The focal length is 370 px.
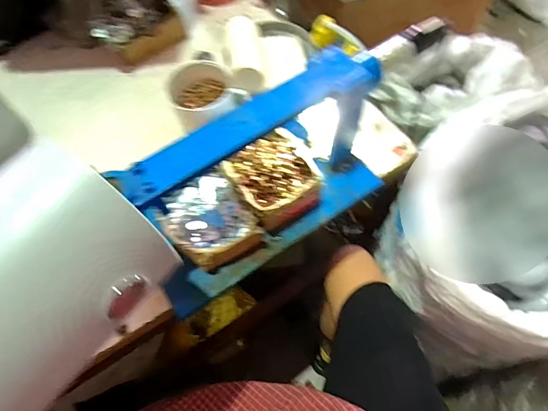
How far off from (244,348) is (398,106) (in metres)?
0.75

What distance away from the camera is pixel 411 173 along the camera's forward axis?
1.988ft

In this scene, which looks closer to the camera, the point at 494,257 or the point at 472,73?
the point at 494,257

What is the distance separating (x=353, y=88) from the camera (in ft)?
1.46

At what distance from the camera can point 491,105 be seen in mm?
613

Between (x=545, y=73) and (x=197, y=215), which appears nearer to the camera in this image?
(x=197, y=215)

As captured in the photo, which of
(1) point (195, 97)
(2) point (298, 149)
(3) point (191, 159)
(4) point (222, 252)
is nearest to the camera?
(3) point (191, 159)

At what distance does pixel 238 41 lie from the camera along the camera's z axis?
628mm

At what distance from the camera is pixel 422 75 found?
0.91 metres

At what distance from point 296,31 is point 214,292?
47.9 cm

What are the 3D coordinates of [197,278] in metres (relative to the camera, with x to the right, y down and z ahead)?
(-0.107, 0.102, 0.516)

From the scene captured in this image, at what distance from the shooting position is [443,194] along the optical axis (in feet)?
1.83

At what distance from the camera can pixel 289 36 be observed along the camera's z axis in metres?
0.67

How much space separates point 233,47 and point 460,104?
0.51 metres

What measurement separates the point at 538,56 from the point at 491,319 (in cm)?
141.5

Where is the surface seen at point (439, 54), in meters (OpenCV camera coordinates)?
(0.409, -0.375, 0.921)

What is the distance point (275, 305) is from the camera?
1091 millimetres

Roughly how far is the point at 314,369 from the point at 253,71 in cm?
85.4

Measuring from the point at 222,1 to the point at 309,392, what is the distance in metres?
0.81

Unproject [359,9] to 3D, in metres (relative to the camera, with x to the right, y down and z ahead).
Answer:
(0.199, -0.456, 0.863)

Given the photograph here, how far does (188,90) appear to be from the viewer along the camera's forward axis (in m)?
0.65

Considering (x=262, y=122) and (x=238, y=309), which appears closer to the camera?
(x=262, y=122)

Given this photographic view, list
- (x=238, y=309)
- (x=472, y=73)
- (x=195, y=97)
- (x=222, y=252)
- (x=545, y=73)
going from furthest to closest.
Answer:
(x=545, y=73)
(x=238, y=309)
(x=472, y=73)
(x=195, y=97)
(x=222, y=252)
